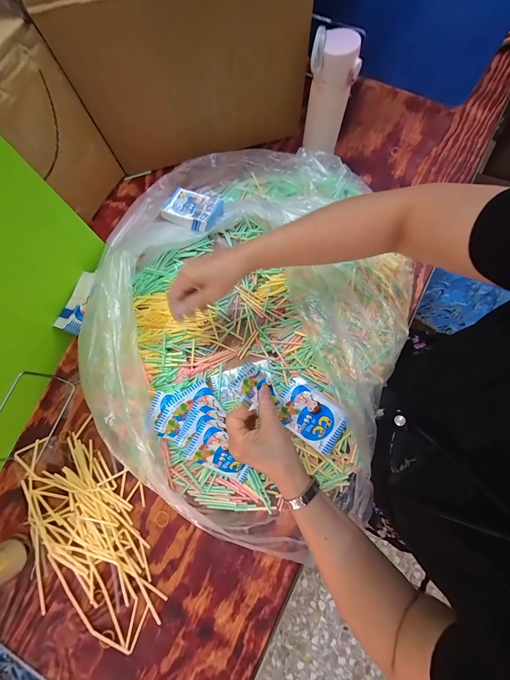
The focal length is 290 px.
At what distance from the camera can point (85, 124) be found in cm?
48.7

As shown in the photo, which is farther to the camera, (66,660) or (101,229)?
(101,229)

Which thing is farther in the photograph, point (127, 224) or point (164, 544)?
point (127, 224)

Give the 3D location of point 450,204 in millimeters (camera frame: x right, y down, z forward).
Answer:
(207, -143, 301)

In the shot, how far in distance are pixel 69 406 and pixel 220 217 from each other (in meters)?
0.442

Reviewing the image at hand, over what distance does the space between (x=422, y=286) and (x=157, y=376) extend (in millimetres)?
498

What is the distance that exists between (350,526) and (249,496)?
0.559 ft

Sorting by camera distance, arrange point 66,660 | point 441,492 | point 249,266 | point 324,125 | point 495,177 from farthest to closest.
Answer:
point 495,177, point 324,125, point 66,660, point 249,266, point 441,492

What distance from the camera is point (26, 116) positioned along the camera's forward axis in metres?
0.407

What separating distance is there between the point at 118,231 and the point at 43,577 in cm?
56.9

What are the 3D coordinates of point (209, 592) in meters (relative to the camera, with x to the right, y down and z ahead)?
(-0.070, 0.384, 0.434)

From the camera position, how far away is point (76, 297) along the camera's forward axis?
1.565 ft

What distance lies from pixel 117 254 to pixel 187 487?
1.226ft

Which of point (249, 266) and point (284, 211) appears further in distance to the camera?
point (284, 211)

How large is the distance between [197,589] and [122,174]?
0.773 meters

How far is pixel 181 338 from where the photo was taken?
19.77 inches

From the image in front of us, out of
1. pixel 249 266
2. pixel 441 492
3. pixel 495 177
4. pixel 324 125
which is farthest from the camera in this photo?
pixel 495 177

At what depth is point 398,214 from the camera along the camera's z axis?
33.0cm

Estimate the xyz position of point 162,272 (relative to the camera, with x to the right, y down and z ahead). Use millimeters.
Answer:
(-174, -127, 538)

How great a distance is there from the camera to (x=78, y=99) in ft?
1.516

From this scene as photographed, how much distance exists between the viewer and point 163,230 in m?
0.526

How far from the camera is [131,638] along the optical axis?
424 millimetres

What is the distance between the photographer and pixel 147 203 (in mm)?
525
